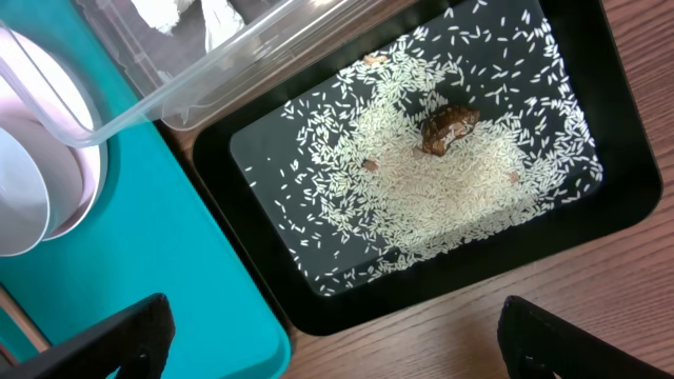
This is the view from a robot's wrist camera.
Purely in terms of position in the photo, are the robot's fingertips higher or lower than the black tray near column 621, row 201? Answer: Lower
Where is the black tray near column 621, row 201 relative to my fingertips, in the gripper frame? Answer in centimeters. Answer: Right by 19.9 cm, then down by 3.5 cm, then forward by 14.0 cm
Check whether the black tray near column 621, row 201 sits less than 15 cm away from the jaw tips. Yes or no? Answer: No
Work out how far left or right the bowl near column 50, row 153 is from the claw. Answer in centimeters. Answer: Left by 22.7 cm
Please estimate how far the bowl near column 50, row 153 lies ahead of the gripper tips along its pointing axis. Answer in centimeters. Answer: Approx. 18.2 cm
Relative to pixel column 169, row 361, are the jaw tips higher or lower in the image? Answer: Higher
